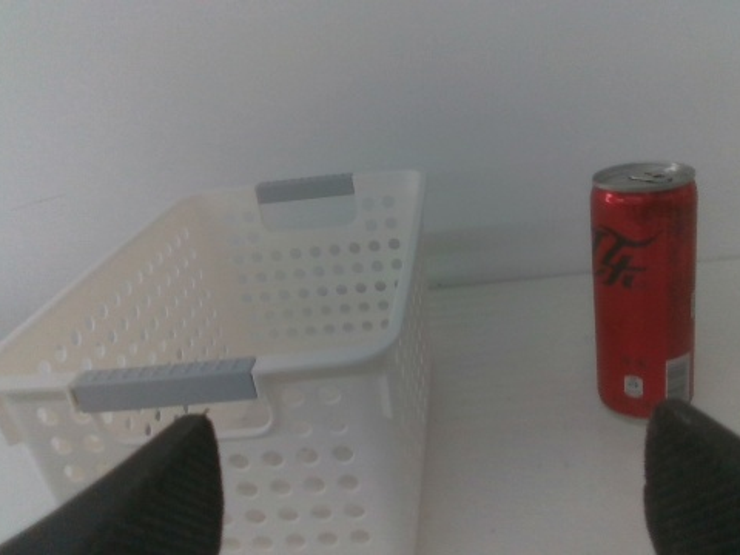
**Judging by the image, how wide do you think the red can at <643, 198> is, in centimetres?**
5.4 cm

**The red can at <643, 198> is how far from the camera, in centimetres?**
36.3 cm

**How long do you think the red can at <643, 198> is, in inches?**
5.9 in

